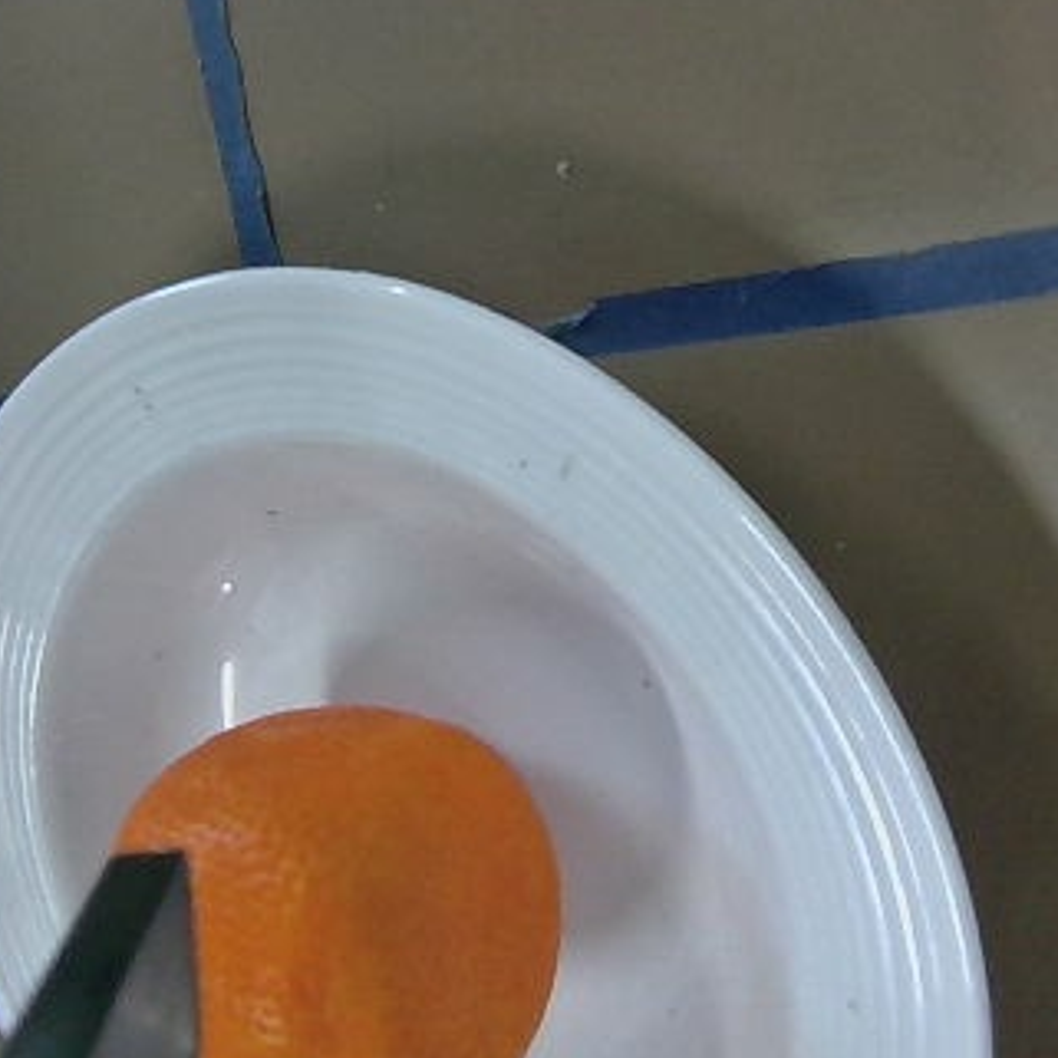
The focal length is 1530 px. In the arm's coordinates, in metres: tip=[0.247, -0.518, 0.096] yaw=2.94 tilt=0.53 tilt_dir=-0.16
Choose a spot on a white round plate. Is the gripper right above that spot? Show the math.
White round plate: pixel (285, 486)
Going straight down, the gripper lands at: (853, 676)
Error right in the picture ≈ -0.111 m
Error up in the picture ≈ 0.013 m
Picture right, in the arm's axes = (cos(yaw), sin(yaw)) = (cos(2.94), sin(2.94)) = (-0.980, 0.200)
Picture up, in the arm's axes = (-sin(yaw), cos(yaw)) = (-0.200, -0.980)
Move = error right × picture right + error up × picture up = -0.111 × (-0.980, 0.200) + 0.013 × (-0.200, -0.980) = (0.106, -0.035) m
Goal = tip + move = (0.247, -0.518) + (0.106, -0.035) = (0.353, -0.553) m
Length of the move = √(0.106² + (-0.035)²) = 0.112 m
Lined up (within 0.02 m)? 0.112 ≥ 0.02, so no
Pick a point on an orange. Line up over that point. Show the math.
Orange: pixel (367, 848)
Going straight down, the gripper lands at: (853, 676)
Error right in the picture ≈ -0.073 m
Error up in the picture ≈ -0.036 m
Picture right, in the arm's axes = (cos(yaw), sin(yaw)) = (cos(2.94), sin(2.94)) = (-0.980, 0.200)
Picture up, in the arm's axes = (-sin(yaw), cos(yaw)) = (-0.200, -0.980)
Move = error right × picture right + error up × picture up = -0.073 × (-0.980, 0.200) + (-0.036) × (-0.200, -0.980) = (0.079, 0.021) m
Goal = tip + move = (0.247, -0.518) + (0.079, 0.021) = (0.326, -0.497) m
Length of the move = √(0.079² + 0.021²) = 0.082 m
Already lined up (within 0.02 m)? 0.082 ≥ 0.02, so no
